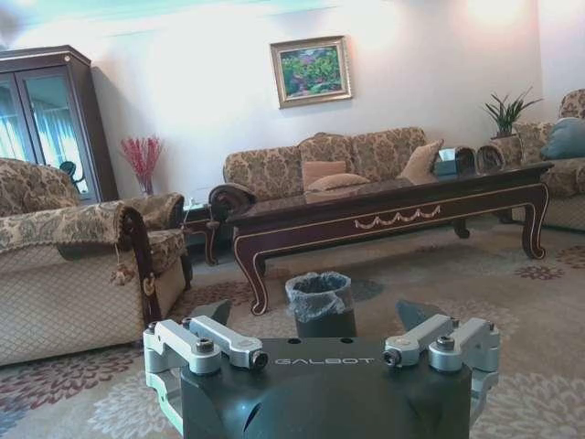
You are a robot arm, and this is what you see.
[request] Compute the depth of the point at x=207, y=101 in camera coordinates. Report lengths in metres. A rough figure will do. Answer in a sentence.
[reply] From the look of it, the point at x=207, y=101 is 3.8 metres from the camera.
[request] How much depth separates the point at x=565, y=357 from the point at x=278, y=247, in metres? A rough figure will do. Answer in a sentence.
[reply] Along the viewing axis, the point at x=278, y=247 lies beyond the point at x=565, y=357 by 0.7 metres.
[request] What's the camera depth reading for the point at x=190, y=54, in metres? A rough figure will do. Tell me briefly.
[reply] The depth at the point at x=190, y=54 is 3.7 metres.
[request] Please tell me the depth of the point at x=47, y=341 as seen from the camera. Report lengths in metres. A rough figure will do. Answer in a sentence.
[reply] From where the picture was taken, the point at x=47, y=341 is about 1.6 metres away.
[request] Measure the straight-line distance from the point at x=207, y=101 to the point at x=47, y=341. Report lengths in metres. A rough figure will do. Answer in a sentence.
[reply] The point at x=207, y=101 and the point at x=47, y=341 are 2.8 metres apart.
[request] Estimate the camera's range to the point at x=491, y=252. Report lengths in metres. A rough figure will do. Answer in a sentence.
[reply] The photo places the point at x=491, y=252 at a depth of 2.2 metres.
